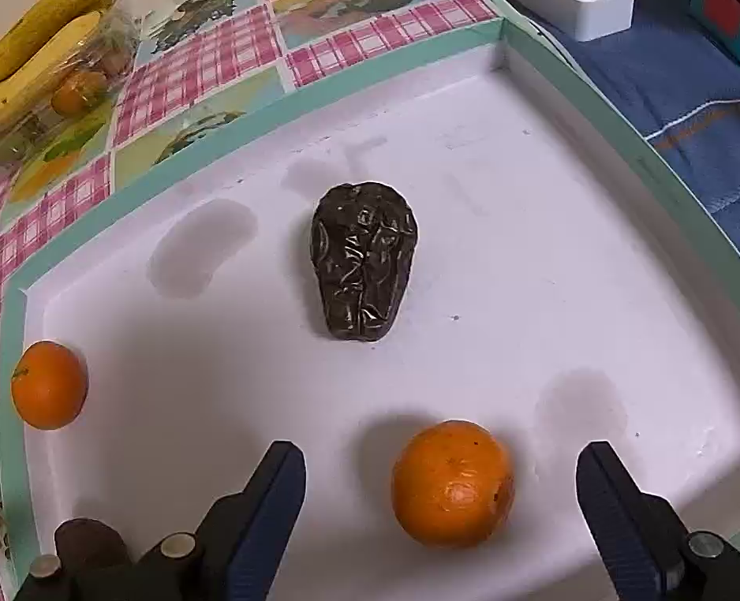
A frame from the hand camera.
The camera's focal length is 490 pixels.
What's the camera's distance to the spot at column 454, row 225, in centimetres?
18.1 cm
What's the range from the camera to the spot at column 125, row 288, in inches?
8.4 in
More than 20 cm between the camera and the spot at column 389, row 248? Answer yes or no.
no
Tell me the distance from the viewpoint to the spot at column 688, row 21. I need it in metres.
0.215 m
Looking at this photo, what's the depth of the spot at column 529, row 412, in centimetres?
14.3 cm
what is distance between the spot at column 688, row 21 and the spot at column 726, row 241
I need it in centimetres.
20.0 cm
